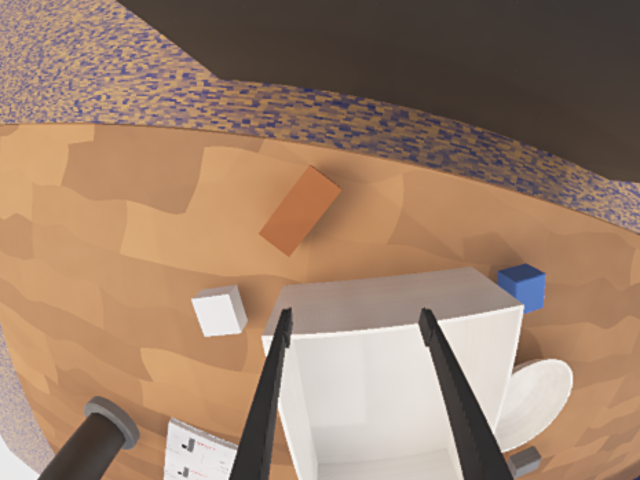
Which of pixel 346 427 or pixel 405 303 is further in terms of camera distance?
pixel 346 427

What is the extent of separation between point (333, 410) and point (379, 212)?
204mm

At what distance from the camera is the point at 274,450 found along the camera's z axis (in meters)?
0.302

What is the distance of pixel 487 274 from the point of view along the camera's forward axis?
0.802 ft

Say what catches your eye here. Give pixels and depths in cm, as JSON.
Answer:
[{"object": "block", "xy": [300, 211], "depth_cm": 20.8}, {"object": "bowl", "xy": [531, 400], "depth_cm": 27.2}, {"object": "bin", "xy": [387, 378], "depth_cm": 26.8}, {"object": "book", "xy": [197, 460], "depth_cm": 30.4}]

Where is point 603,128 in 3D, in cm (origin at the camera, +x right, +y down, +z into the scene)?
(81.2, -31.4, 55.9)

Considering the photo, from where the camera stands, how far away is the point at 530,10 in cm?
28.1

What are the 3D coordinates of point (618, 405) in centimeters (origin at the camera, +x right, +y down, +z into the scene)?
(51.4, 29.6, 28.7)

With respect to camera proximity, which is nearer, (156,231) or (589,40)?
(156,231)

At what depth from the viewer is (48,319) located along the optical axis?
0.283 meters

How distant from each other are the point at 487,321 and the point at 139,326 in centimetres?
32.7

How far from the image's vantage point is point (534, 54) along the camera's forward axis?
0.397m

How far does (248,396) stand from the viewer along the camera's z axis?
28.3 centimetres

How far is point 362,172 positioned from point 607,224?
0.933ft

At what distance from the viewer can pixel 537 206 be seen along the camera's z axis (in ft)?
0.751

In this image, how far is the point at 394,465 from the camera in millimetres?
283

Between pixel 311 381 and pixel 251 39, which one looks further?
pixel 251 39

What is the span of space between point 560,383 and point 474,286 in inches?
8.51
